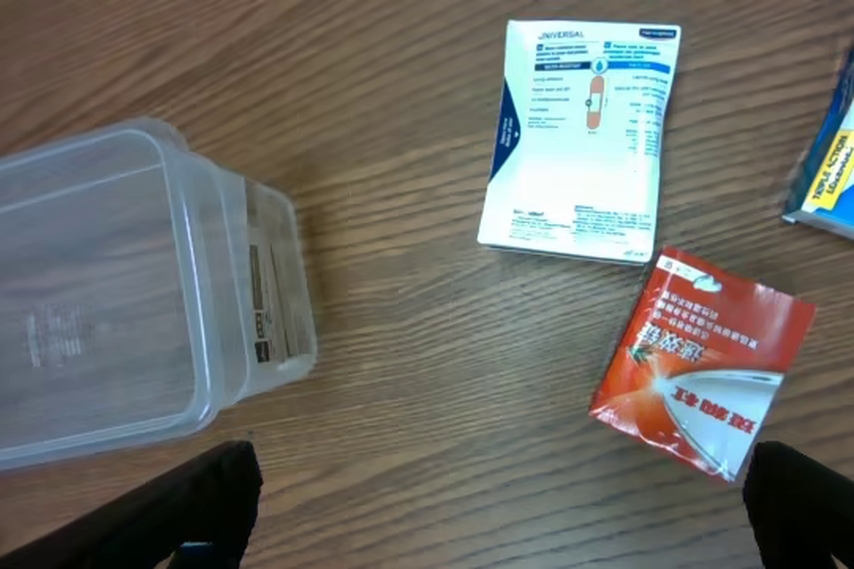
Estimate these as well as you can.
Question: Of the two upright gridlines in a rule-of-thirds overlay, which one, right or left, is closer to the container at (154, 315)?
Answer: Left

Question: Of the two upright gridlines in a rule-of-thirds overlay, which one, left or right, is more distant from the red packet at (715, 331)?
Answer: Left

